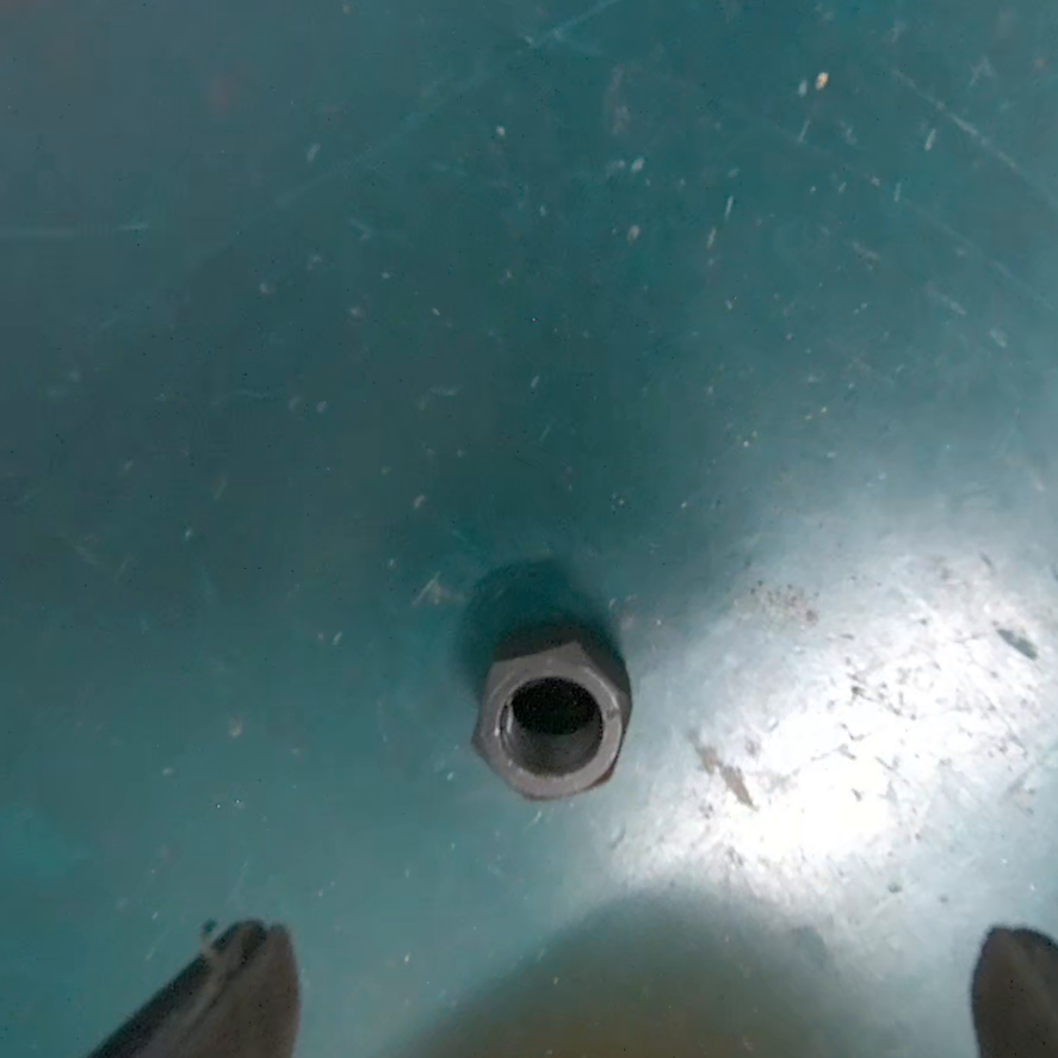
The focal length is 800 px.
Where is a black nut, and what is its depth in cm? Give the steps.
Location: (556, 695)
Edge pixels: (536, 799), (571, 629)
Apparent size = sqrt((571 - 536)^2 + (799 - 629)^2) = 174 px
Actual size: about 2.7 cm
Distance from the camera = focal length * actual size / apparent size = 800 * 2.7 / 174 = 12.4 cm
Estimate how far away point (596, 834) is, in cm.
14.4
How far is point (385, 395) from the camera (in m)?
0.12
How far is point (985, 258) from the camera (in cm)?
12.6
